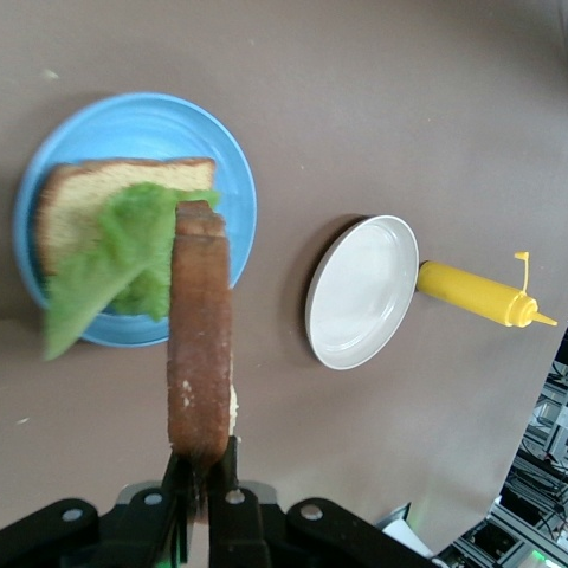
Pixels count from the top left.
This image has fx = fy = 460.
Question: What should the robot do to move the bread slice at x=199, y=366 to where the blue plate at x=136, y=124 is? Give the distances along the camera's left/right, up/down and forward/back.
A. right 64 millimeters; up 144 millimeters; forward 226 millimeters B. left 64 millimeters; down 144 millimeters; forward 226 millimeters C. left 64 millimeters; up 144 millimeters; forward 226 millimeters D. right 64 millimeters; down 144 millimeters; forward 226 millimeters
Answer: C

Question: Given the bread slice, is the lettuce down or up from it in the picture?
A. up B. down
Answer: A

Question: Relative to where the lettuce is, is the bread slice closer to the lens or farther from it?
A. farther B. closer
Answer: B

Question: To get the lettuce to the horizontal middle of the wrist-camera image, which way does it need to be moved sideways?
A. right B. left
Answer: A

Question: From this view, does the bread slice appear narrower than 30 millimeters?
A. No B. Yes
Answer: B

